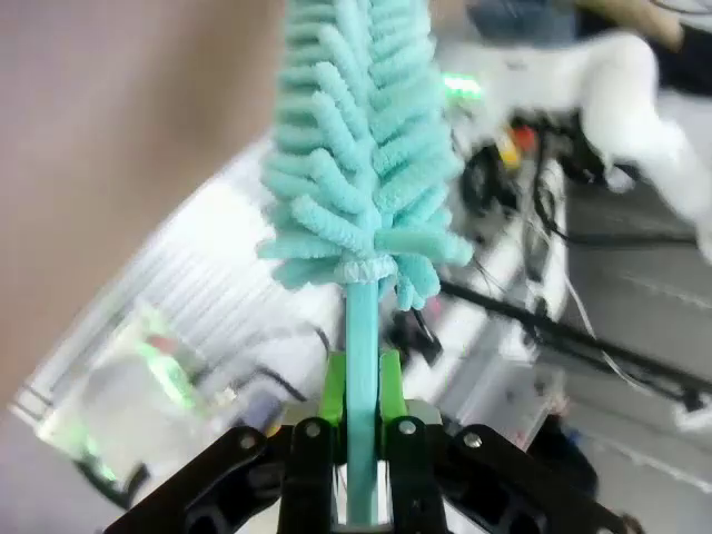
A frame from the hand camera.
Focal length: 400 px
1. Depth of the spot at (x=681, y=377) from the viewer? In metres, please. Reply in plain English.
The spot at (x=681, y=377) has a depth from the camera of 0.322 meters.
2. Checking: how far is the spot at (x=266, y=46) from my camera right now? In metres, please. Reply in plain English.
The distance from the camera to the spot at (x=266, y=46) is 0.331 meters.
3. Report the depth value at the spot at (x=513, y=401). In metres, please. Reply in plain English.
The spot at (x=513, y=401) is at a depth of 0.897 meters.
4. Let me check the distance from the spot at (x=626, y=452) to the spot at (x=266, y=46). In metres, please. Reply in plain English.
The 3D distance between the spot at (x=626, y=452) and the spot at (x=266, y=46) comes to 2.606 meters.
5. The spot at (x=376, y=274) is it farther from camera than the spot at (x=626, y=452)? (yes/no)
no
